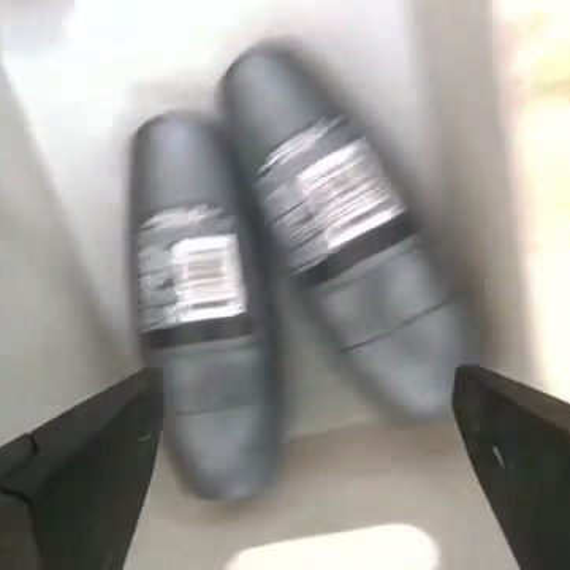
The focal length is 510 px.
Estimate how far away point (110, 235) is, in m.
0.180
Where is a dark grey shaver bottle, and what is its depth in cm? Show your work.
Position in the image: (382, 303)
Edges: (289, 263), (405, 201)
Size in pixels = √((405 − 289)² + (263 − 201)²) = 132 px
Real size ≈ 3.8 cm
Depth = focal length × real size ÷ size in pixels = 510 × 3.8 ÷ 132 = 14.7 cm
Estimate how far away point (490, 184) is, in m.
0.174
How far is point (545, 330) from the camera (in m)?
0.192
